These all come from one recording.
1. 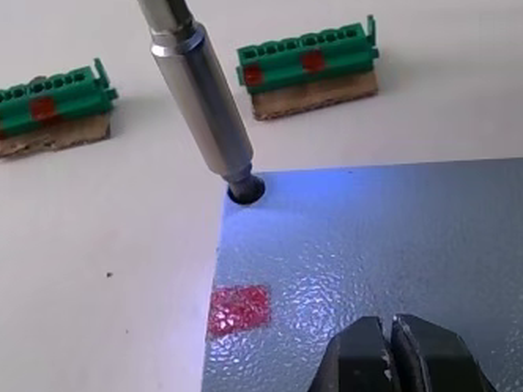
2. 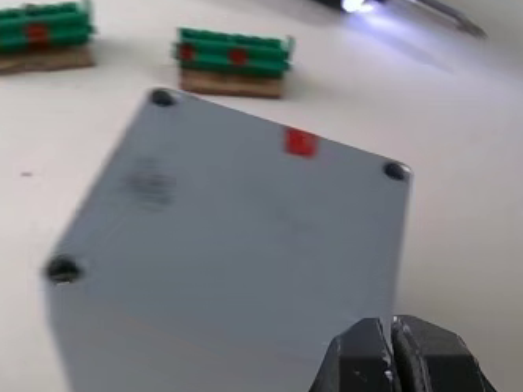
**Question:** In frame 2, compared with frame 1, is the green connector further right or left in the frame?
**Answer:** Left

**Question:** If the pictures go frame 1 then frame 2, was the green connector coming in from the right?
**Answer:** Yes

